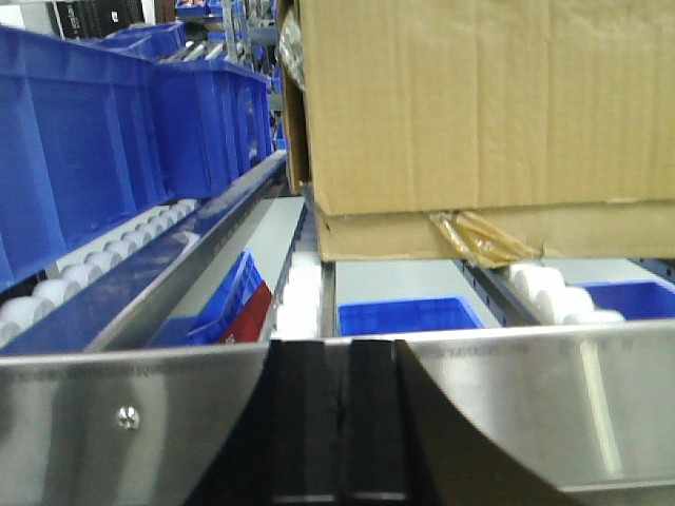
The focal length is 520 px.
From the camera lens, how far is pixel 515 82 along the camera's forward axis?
0.32 m

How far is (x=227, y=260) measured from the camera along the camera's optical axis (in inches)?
17.72

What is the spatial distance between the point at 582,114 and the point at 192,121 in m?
0.47

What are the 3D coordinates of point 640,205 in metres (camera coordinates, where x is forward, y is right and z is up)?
(0.329, 0.189, 0.019)

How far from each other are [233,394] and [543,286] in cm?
20.6

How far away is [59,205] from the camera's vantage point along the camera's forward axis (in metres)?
0.40

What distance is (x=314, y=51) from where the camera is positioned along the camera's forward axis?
0.33m

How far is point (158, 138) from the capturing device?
0.66m

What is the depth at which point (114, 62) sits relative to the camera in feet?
1.66

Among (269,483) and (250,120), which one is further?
(250,120)

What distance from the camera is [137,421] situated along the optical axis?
0.19m

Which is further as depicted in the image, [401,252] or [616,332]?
[401,252]

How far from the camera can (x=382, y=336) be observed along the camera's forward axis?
16.6 cm

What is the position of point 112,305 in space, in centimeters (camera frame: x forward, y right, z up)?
(24.8, -10.5, -3.3)

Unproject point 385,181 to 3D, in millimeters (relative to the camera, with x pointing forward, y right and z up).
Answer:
(341, 32, 35)

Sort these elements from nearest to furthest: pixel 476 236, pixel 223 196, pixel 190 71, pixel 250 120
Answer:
1. pixel 476 236
2. pixel 223 196
3. pixel 190 71
4. pixel 250 120

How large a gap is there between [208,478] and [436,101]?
0.954 ft

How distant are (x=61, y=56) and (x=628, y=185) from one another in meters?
0.41

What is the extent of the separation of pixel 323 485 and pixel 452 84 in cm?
29.0

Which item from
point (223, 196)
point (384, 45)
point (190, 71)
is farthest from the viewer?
point (190, 71)

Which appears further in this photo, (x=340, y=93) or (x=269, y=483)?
(x=340, y=93)

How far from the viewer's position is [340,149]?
0.34m

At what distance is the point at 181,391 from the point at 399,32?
24.3 centimetres
